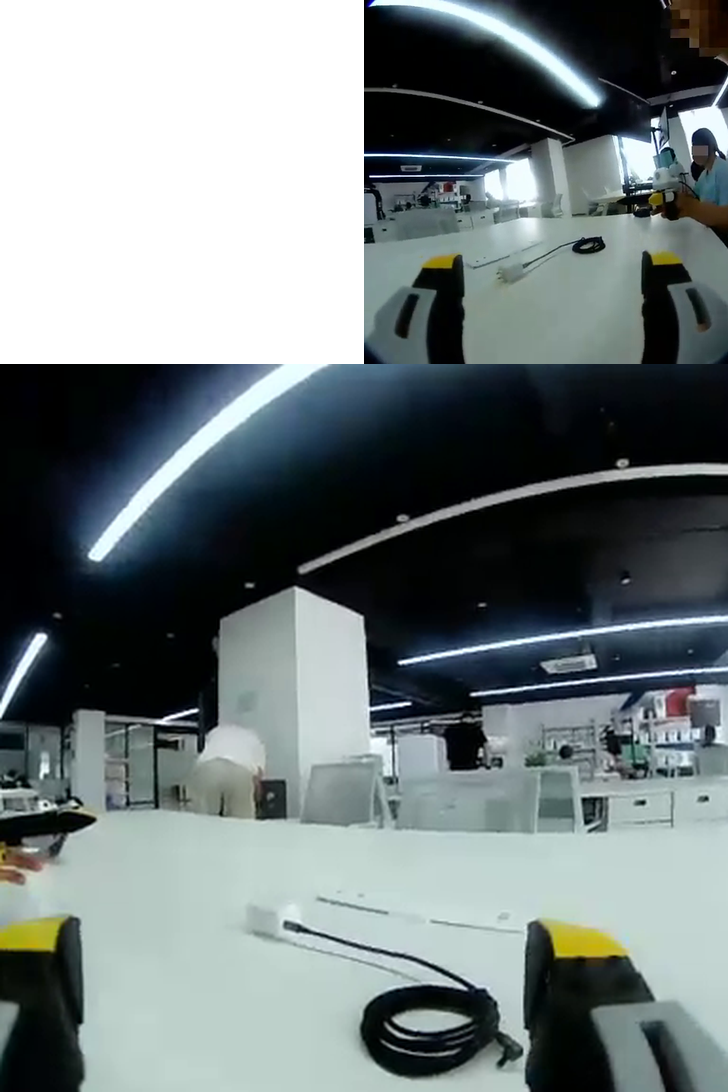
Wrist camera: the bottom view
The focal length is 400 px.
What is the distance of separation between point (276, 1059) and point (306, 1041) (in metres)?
0.027

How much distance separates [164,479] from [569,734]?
6054mm

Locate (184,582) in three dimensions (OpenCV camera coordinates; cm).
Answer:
(-160.6, -137.7, 327.5)

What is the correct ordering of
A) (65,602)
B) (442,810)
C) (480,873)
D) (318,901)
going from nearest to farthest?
(318,901) → (480,873) → (442,810) → (65,602)

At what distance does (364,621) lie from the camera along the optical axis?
14.995ft

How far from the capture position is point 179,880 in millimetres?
594

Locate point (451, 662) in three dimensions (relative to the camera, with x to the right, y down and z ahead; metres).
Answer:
(1.302, -0.954, 5.731)

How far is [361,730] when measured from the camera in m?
3.987

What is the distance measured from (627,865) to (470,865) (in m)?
0.292

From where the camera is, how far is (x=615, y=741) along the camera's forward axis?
517.7 cm

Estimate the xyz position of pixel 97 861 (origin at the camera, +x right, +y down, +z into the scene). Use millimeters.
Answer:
(-553, 281, 673)

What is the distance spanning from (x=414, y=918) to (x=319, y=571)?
140.85 inches

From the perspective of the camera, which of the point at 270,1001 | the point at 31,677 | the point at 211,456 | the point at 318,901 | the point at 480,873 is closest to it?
the point at 270,1001

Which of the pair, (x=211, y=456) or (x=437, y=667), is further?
(x=437, y=667)

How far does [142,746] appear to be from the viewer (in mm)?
5414

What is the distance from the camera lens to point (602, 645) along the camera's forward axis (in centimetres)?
527.5

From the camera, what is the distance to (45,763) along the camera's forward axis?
500.2cm

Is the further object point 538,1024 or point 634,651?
point 634,651

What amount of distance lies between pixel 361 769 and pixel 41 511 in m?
2.941

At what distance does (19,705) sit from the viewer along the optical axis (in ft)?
15.402

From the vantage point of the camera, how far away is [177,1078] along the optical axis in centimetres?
14.3

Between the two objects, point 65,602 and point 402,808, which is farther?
point 65,602

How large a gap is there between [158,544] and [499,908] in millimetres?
3351
